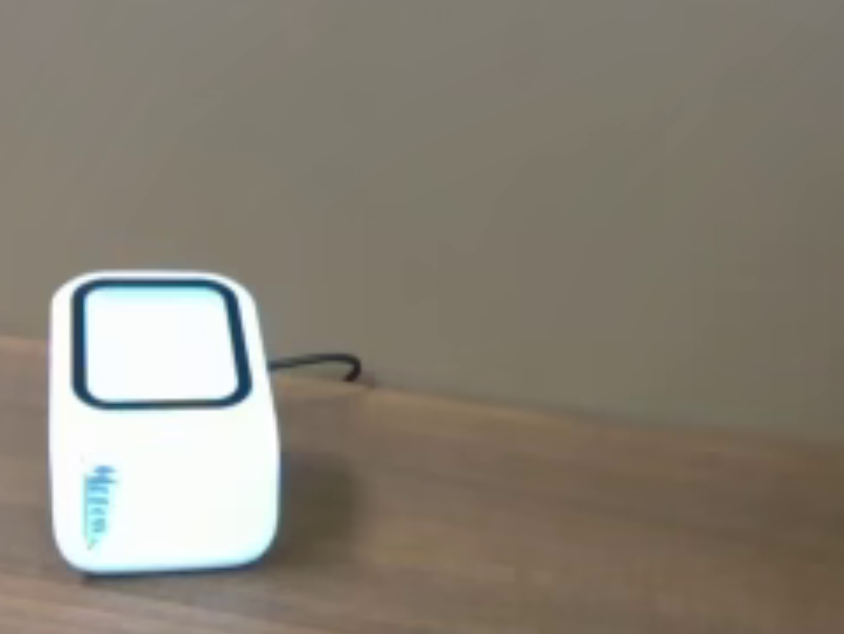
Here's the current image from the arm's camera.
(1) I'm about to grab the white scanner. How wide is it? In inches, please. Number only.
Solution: 3.4
